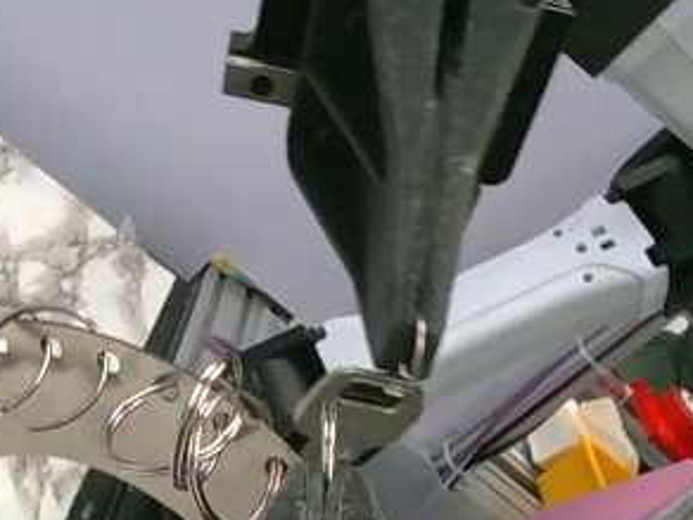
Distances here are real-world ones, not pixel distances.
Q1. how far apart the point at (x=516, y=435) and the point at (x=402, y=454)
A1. 11.0 cm

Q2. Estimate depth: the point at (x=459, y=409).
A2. 87.0 cm

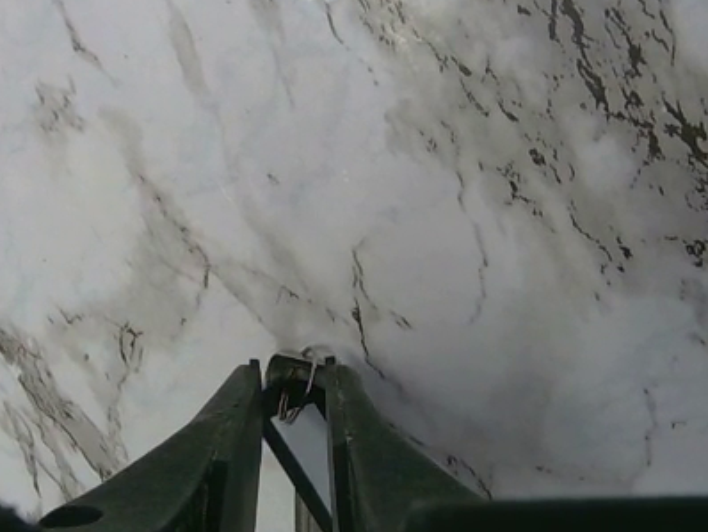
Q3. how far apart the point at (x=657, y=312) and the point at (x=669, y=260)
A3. 1.0 cm

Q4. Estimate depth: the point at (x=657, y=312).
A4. 12.2 cm

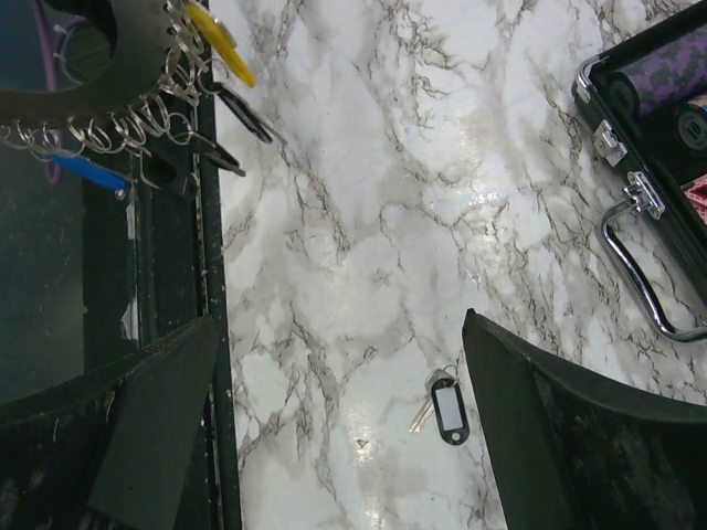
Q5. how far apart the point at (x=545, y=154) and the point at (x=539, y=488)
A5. 30.0 cm

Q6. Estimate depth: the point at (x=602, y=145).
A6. 29.5 cm

